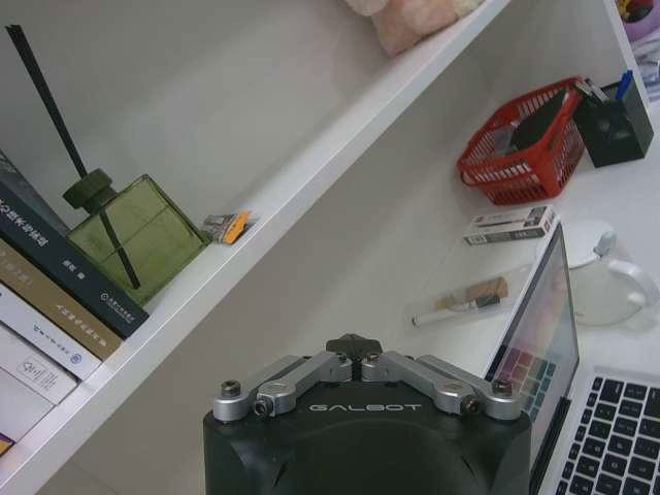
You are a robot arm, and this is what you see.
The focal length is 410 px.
Operator: what depth is the surface at (398, 75) at
Reply in plain English.
Robot: The depth is 19.3 inches.
Operator: I'm trying to figure out how much farther back the surface at (398, 153) is than the surface at (45, 158). Any idea? Reply in plain English.
Robot: Roughly 11.3 inches.
Operator: What's the z-distance of the surface at (621, 305) from the camera? Reply in plain English.
Robot: Looks like 17.4 inches.
Operator: What is the distance between the camera and the surface at (467, 239)? Reply in plain English.
Robot: 29.3 inches from the camera.
Operator: How far away does the surface at (499, 23) sit from the point where this was shot? Reply in plain English.
Robot: Around 30.2 inches.
Operator: What is the distance between the camera and the surface at (111, 454)? Reply in plain English.
Robot: The surface at (111, 454) sits about 18.3 inches away.
